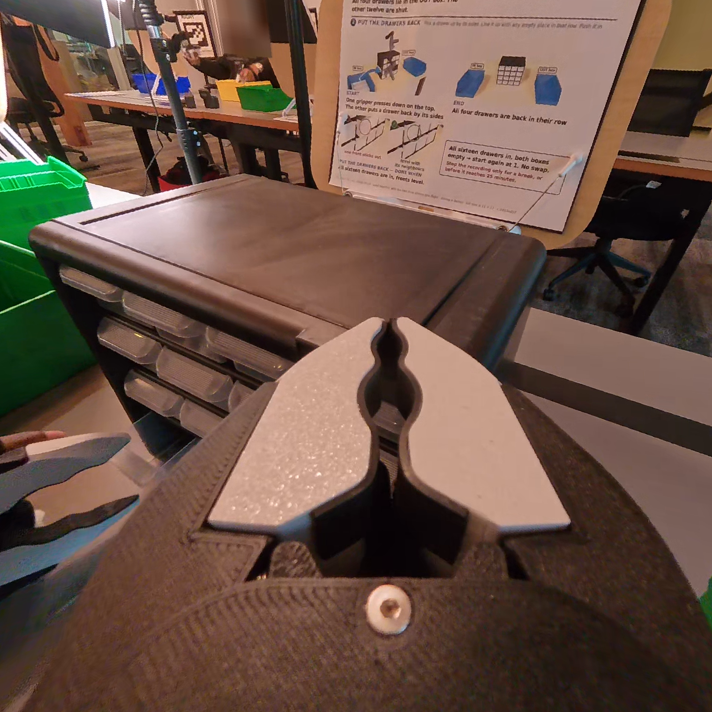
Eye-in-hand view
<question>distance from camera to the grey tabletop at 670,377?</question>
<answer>The grey tabletop at 670,377 sits about 432 mm away.</answer>
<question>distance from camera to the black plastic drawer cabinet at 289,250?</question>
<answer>The black plastic drawer cabinet at 289,250 sits about 208 mm away.</answer>
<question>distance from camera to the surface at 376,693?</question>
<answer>The surface at 376,693 sits about 43 mm away.</answer>
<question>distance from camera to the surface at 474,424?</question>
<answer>The surface at 474,424 sits about 83 mm away.</answer>
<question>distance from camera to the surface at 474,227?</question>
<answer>The surface at 474,227 sits about 241 mm away.</answer>
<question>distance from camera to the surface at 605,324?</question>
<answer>The surface at 605,324 sits about 1738 mm away.</answer>
